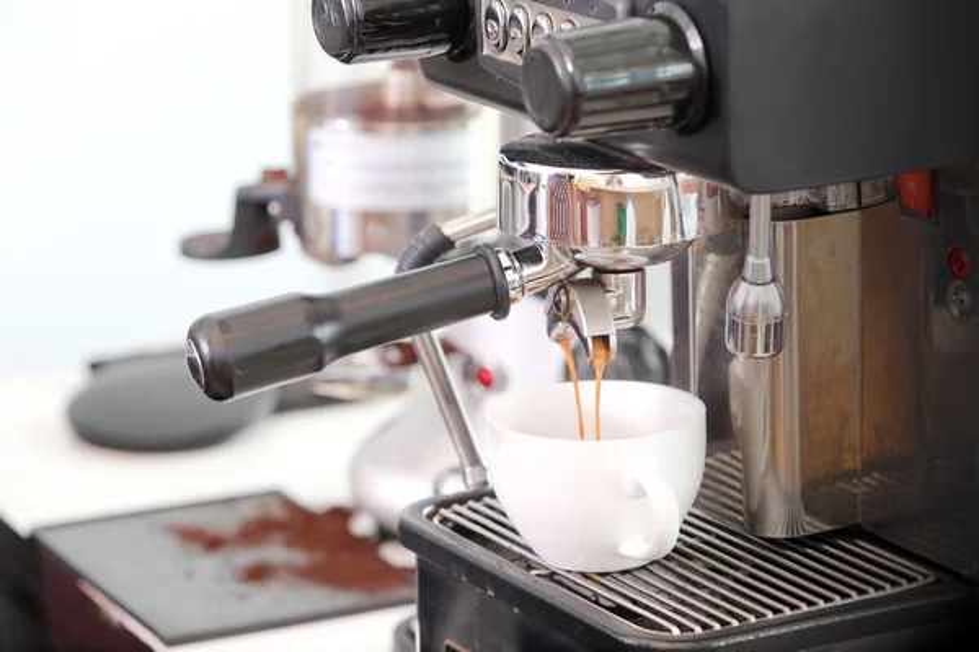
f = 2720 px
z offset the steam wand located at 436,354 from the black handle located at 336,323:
8.6 in
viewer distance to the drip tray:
39.5 in
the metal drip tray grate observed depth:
39.8 in
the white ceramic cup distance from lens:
38.8 in
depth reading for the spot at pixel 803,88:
34.7 in
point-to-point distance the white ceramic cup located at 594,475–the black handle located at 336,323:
4.7 in
